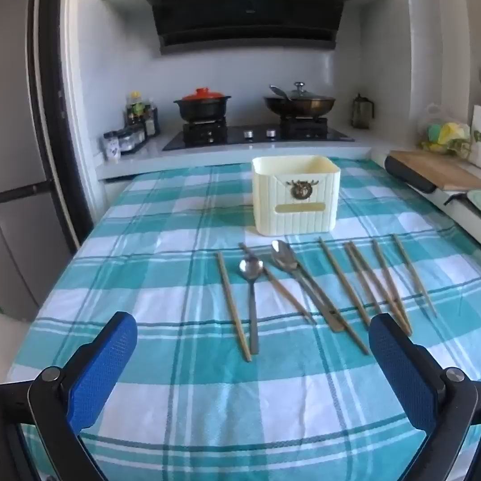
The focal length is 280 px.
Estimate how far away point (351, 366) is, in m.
0.279
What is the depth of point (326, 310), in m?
0.363
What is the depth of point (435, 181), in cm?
59.6
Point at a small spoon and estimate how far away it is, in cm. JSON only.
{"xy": [249, 267], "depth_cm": 43.3}
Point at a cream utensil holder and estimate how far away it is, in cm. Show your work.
Pixel: (294, 188)
Endpoints: (252, 196), (338, 194)
Size in the image = sqrt((338 - 252)**2 + (196 - 194)**2) = 86 px
Actual size ~ 16.2 cm
Depth = focal length * actual size / size in the image = 280 * 16.2 / 86 = 52.7 cm
